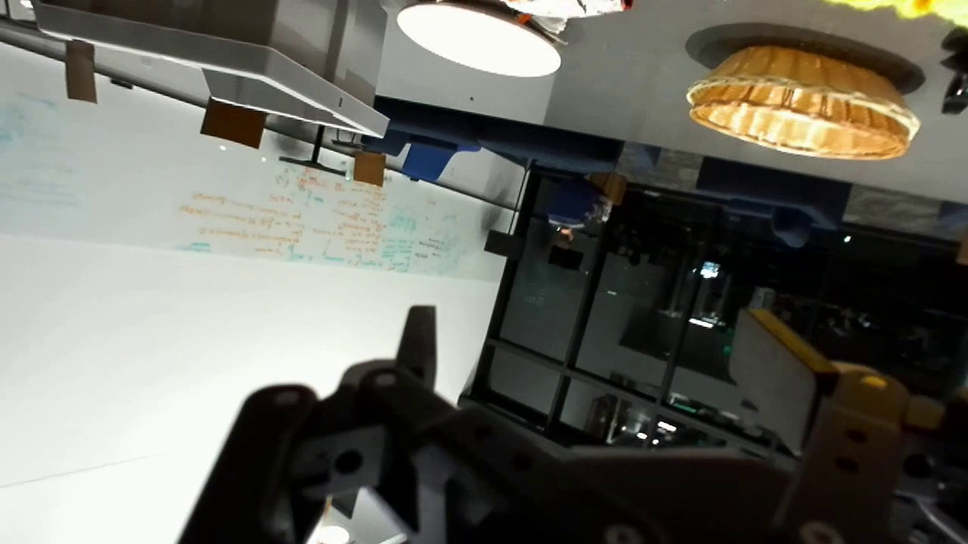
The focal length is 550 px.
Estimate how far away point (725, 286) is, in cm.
528.2
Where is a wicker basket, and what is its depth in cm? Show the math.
Position in the image: (802, 101)
Edge pixels: (702, 79), (917, 131)
Span in the image = √((917 − 702)² + (131 − 79)²) = 221 px
Actual span ≈ 21.4 cm
Depth = focal length × actual span ÷ span in the image = 550 × 21.4 ÷ 221 = 53.3 cm
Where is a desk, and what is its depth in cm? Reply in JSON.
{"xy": [632, 72], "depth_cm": 75.2}
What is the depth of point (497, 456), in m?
0.085
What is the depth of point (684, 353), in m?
5.423
